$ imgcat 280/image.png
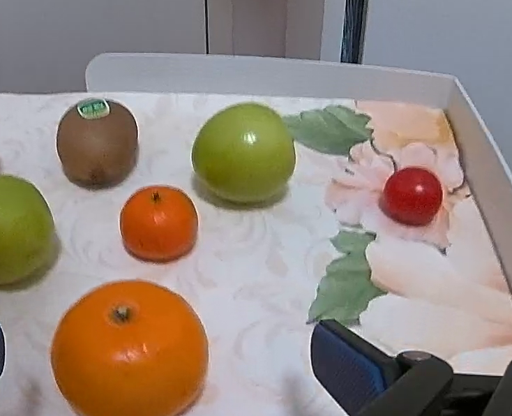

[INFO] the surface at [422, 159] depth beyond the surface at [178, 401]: 16cm
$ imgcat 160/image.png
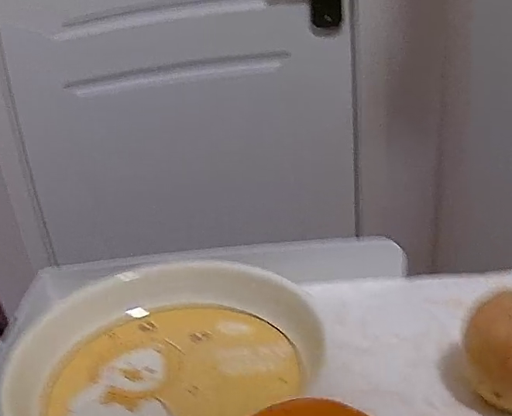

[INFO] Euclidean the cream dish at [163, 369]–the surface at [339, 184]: 103cm
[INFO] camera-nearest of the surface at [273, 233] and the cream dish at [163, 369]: the cream dish at [163, 369]
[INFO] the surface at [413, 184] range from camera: 134cm
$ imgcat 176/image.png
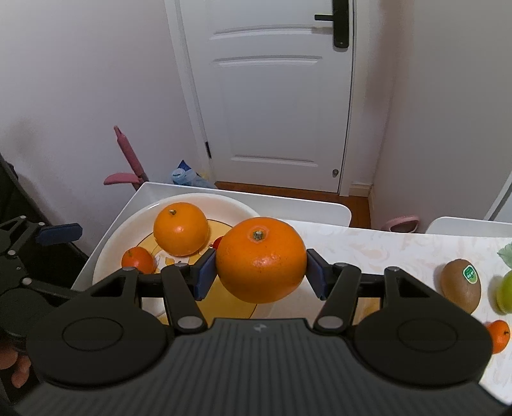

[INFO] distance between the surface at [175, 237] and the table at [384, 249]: 23cm
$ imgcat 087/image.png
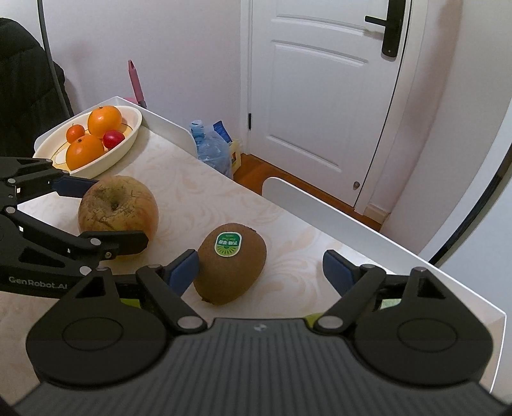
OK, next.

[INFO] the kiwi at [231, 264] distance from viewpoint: 15cm
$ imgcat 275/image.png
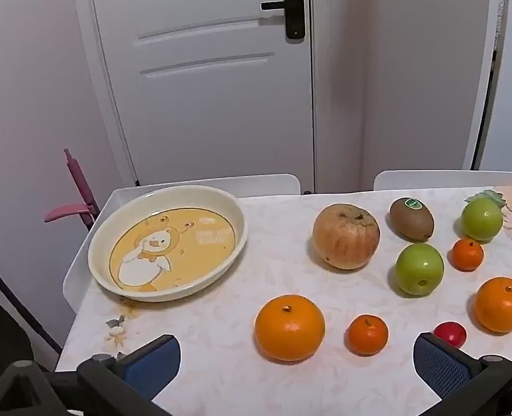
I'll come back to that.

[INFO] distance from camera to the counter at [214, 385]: 30cm
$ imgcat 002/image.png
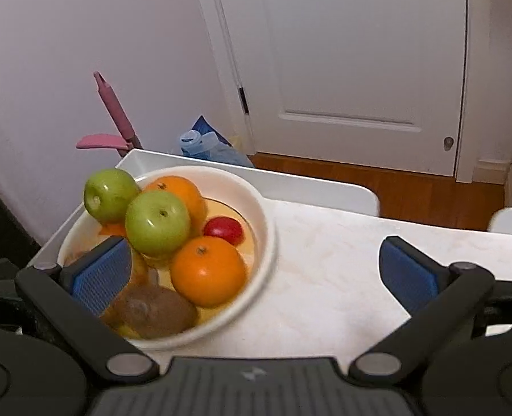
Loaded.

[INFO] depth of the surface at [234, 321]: 34cm
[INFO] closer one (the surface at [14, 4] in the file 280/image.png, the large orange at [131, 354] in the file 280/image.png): the large orange at [131, 354] in the file 280/image.png
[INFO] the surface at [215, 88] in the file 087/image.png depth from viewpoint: 117cm
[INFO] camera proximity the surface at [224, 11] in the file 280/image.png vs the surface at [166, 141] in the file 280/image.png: the surface at [166, 141] in the file 280/image.png
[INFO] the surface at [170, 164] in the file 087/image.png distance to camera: 28cm
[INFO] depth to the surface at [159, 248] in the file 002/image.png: 32cm
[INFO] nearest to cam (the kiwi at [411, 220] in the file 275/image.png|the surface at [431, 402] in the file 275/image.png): the surface at [431, 402] in the file 275/image.png
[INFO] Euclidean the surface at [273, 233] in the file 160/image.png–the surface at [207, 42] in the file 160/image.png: 48cm
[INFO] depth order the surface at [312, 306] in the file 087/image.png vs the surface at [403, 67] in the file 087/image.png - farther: the surface at [403, 67] in the file 087/image.png
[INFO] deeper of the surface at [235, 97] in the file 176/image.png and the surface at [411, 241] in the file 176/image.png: the surface at [235, 97] in the file 176/image.png
